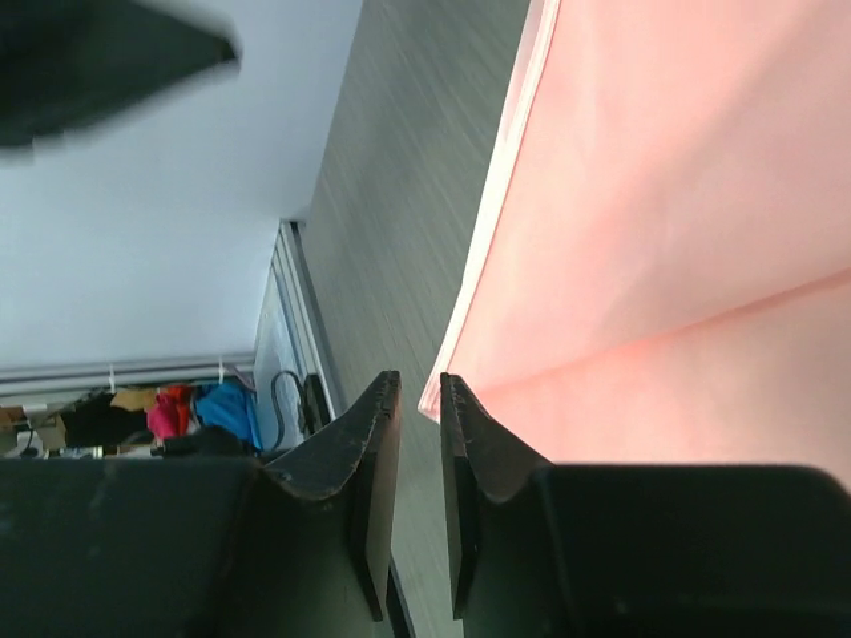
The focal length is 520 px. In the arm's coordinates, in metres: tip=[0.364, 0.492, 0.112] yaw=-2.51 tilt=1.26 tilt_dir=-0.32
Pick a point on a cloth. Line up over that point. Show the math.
Cloth: pixel (654, 305)
Going straight down, the gripper lands at: (625, 370)
Gap right in the image ~ 0.014 m
Gap up in the image ~ 0.024 m
Image right, in the arm's axes = (cos(yaw), sin(yaw)) = (cos(-2.51), sin(-2.51)) = (-0.807, -0.590)
Image up, in the arm's axes = (-sin(yaw), cos(yaw)) = (0.590, -0.807)
Move = gap right * image right + gap up * image up = 0.014 * (-0.807, -0.590) + 0.024 * (0.590, -0.807) = (0.003, -0.028) m
Target = tip + move = (0.364, 0.492) + (0.003, -0.028) = (0.367, 0.464) m
Length of the move = sqrt(0.003**2 + (-0.028)**2) = 0.028 m
Lined up to begin with (within 0.02 m)? 0.028 >= 0.02, so no
